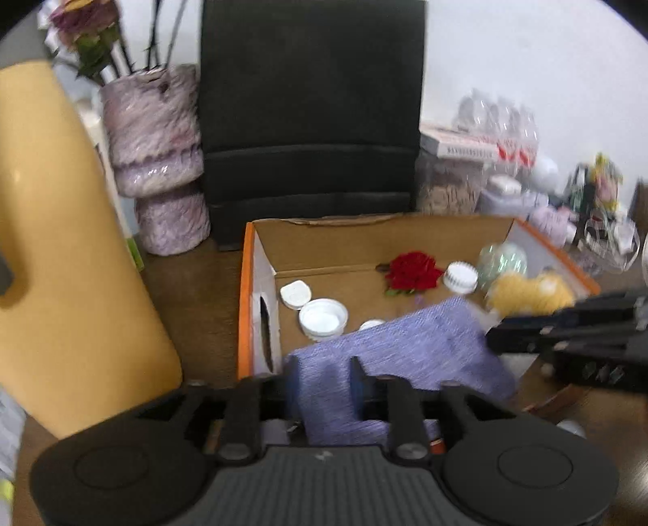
[request] What's the camera depth reading for the cardboard box at (364, 230)? I need it in cm.
[reply] 30.7 cm
[request] Can you measure pixel (301, 188) to the cardboard box at (364, 230)? I need it in cm.
[reply] 9.7 cm
[request] is pixel (301, 188) closer than 44 cm to the camera
[reply] yes
